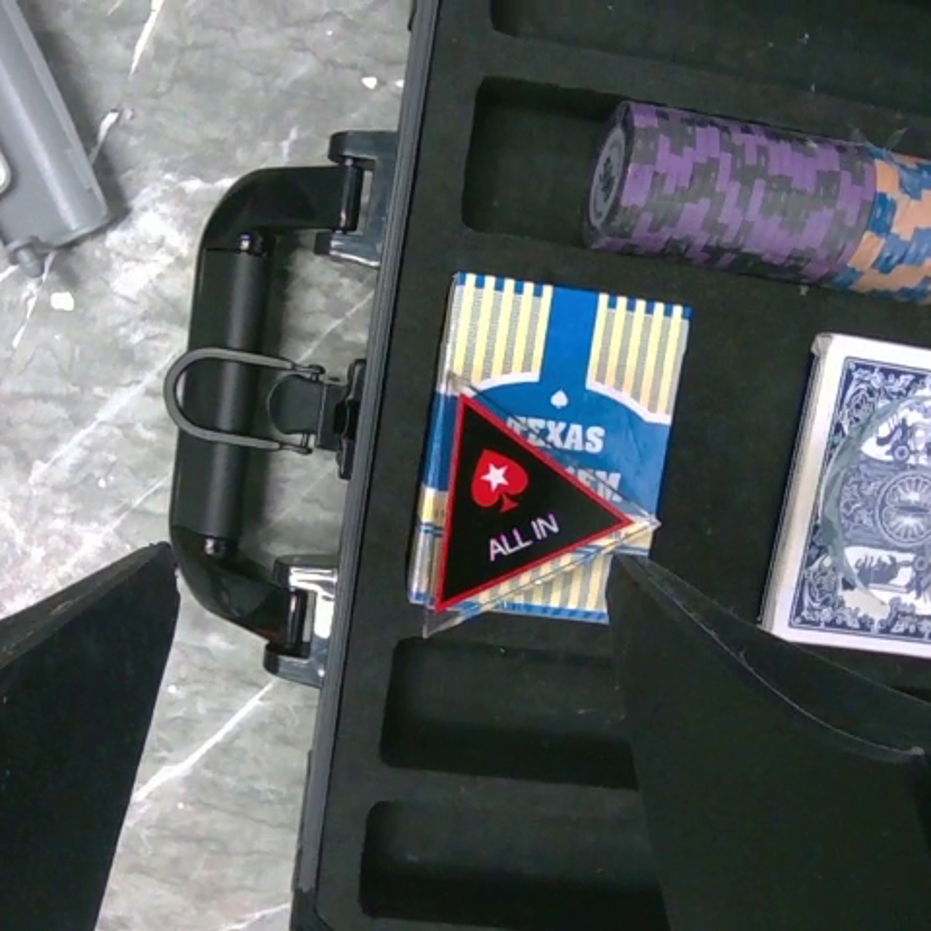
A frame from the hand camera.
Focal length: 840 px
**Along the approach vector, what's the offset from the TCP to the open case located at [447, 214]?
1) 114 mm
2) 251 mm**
1

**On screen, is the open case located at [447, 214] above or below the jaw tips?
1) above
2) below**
1

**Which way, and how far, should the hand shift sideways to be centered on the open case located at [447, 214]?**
Right: 12 mm.

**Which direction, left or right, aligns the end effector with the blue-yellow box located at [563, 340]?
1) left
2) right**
2

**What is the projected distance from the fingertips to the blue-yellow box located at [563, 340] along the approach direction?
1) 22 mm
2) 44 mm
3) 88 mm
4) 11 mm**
3

